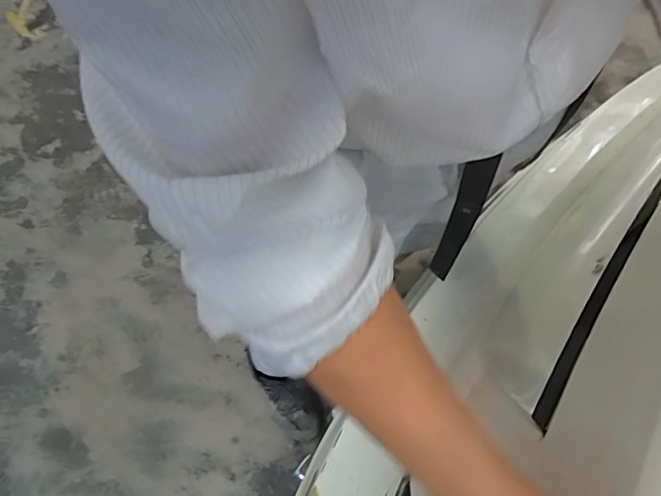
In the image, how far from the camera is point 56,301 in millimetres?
1293

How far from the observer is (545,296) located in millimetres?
617

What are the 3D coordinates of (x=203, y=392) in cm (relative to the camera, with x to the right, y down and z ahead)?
(-33.2, 37.5, 122.8)

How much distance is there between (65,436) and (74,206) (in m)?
0.647

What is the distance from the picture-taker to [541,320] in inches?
23.33

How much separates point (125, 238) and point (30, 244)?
26.9 cm

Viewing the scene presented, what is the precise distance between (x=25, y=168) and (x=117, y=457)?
36.16 inches

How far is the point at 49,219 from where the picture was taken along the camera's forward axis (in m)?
1.387

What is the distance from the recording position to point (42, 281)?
1.316 m

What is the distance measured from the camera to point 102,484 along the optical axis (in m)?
1.135

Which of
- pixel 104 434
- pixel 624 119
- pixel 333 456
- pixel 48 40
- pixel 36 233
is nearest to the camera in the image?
pixel 333 456

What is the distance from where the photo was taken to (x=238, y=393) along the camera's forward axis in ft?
4.024

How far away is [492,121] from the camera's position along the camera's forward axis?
1.037ft

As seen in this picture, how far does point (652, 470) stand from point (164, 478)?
1.134m

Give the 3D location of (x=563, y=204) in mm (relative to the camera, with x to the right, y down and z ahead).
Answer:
(370, -69, 757)

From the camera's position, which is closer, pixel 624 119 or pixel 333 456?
pixel 333 456

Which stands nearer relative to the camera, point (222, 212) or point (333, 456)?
point (222, 212)

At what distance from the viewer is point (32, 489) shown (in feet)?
3.682

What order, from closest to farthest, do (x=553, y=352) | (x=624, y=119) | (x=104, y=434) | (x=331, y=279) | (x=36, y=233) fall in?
1. (x=331, y=279)
2. (x=553, y=352)
3. (x=624, y=119)
4. (x=104, y=434)
5. (x=36, y=233)

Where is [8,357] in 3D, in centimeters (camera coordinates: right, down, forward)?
(-84.5, 28.6, 123.5)

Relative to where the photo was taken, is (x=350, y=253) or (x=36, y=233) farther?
(x=36, y=233)

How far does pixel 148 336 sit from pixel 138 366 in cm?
8.2

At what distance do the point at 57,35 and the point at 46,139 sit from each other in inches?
17.12
